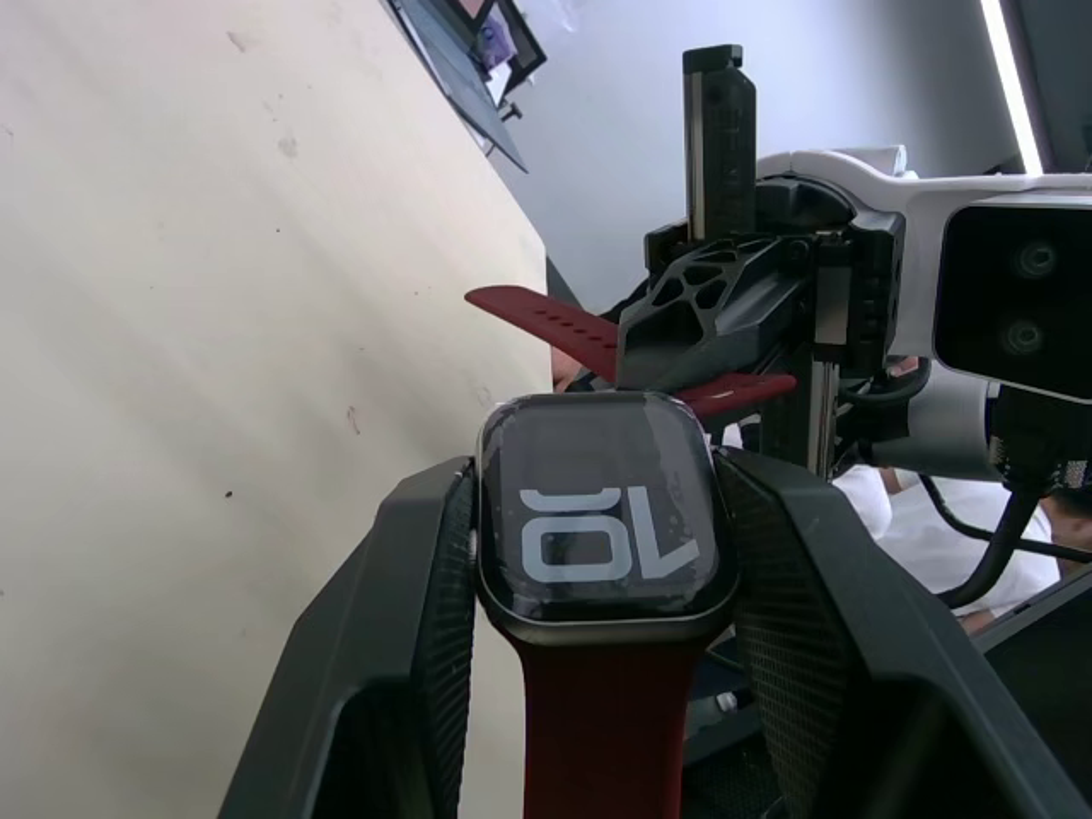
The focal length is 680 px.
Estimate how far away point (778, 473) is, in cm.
8.6
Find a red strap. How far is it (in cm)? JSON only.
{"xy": [563, 325], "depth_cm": 15.5}
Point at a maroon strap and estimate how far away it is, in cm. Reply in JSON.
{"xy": [604, 707], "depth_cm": 8.5}
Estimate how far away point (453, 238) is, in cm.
36.2
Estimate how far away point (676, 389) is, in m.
0.117
